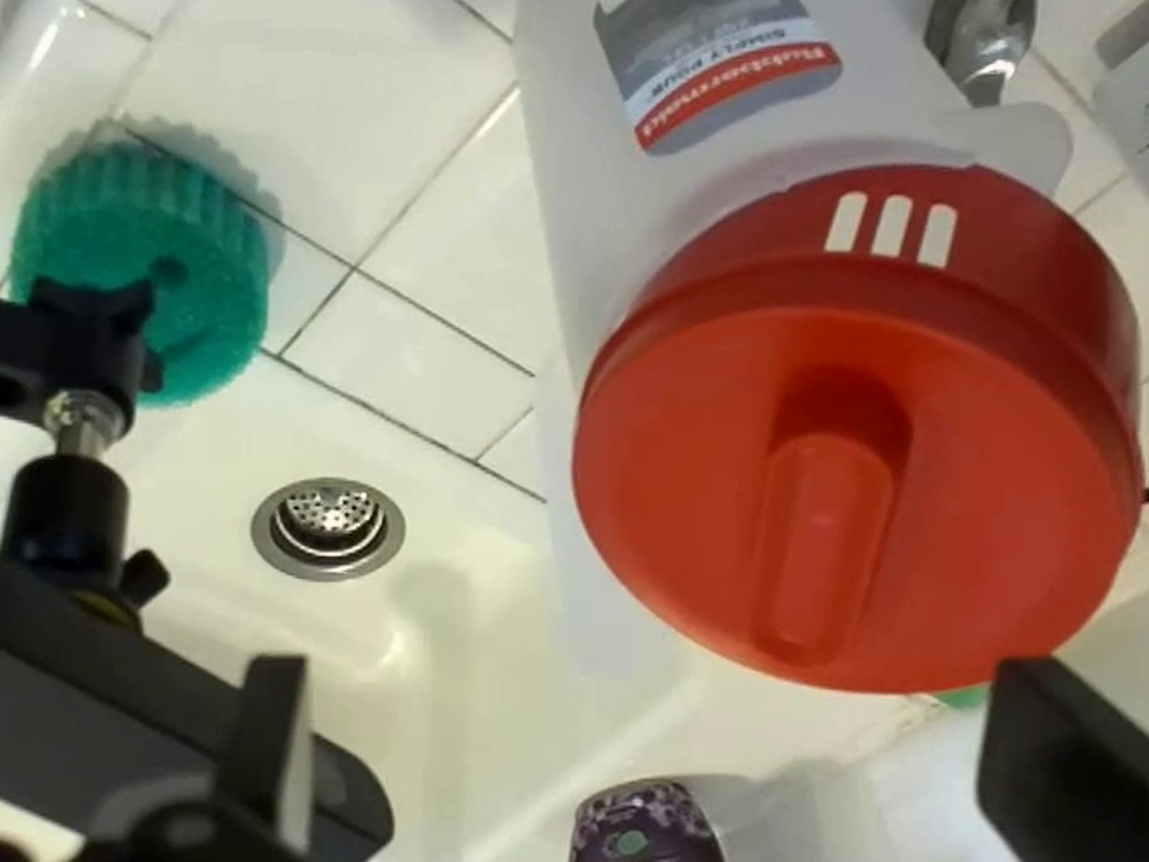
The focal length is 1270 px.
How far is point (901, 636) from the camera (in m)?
0.29
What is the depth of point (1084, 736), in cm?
13.7
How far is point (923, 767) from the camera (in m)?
0.78
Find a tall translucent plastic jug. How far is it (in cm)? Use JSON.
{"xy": [688, 168], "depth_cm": 29.0}
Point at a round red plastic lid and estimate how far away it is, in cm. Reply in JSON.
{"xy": [861, 434], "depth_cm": 25.3}
